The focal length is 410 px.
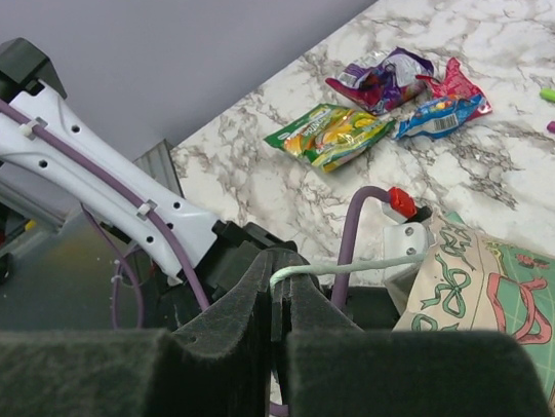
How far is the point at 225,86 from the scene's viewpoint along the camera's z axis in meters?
0.859

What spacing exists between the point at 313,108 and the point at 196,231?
1.450ft

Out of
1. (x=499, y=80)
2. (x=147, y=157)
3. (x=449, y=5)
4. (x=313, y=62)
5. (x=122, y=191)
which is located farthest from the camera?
(x=147, y=157)

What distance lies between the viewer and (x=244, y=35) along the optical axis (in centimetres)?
80.2

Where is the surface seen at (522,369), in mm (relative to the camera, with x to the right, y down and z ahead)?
(20, 13, 32)

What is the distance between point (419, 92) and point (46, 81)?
49.5cm

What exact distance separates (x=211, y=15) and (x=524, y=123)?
1.867ft

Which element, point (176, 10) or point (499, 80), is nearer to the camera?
point (499, 80)

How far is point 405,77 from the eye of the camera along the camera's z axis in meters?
0.586

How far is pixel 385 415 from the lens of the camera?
30 millimetres

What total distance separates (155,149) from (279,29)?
36.5cm

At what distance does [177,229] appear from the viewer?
324mm

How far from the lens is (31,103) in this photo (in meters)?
0.297

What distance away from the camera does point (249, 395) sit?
0.054 m

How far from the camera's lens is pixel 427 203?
1.645 ft

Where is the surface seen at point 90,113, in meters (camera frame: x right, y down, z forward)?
(-0.365, -0.186, 0.805)

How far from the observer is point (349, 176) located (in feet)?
1.929

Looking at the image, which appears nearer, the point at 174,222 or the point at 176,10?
the point at 174,222

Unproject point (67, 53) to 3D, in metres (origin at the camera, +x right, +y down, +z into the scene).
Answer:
(-0.369, -0.272, 0.722)

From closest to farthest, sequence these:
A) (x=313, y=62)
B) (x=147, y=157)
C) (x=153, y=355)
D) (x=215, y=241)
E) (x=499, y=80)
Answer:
1. (x=153, y=355)
2. (x=215, y=241)
3. (x=499, y=80)
4. (x=313, y=62)
5. (x=147, y=157)

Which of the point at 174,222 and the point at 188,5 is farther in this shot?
the point at 188,5

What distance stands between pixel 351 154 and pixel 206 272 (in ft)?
1.045

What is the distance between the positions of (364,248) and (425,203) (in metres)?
0.095
